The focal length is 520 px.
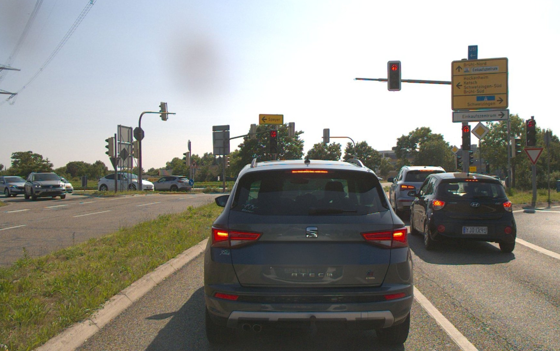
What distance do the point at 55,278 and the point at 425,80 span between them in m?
21.7

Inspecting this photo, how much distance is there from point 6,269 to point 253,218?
18.8 feet

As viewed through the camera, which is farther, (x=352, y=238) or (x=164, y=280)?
(x=164, y=280)

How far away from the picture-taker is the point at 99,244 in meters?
9.70

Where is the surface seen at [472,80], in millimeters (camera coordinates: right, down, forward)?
(9013, -4207, 24224)

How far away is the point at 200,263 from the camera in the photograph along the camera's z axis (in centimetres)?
872

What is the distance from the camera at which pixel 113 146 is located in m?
32.8

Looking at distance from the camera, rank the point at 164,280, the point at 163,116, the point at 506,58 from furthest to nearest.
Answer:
the point at 163,116
the point at 506,58
the point at 164,280

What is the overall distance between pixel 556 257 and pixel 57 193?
2870cm

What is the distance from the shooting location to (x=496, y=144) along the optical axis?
6426cm

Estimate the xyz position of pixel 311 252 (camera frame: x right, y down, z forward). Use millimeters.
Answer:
(239, 555, 3985)

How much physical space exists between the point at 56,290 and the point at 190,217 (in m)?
9.31

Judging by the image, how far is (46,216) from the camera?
17.6 m

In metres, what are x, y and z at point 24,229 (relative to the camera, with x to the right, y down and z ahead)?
(-6.63, 1.32, 13.74)

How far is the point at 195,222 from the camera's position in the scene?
1359cm

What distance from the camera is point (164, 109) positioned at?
4048cm

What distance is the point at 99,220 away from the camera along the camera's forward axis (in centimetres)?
1594

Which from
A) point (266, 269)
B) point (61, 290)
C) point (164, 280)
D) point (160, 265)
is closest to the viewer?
point (266, 269)

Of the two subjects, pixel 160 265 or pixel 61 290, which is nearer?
pixel 61 290

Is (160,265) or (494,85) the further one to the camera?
(494,85)

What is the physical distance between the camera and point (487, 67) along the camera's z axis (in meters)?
24.0

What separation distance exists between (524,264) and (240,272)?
21.0ft

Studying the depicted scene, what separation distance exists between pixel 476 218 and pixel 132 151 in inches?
1169
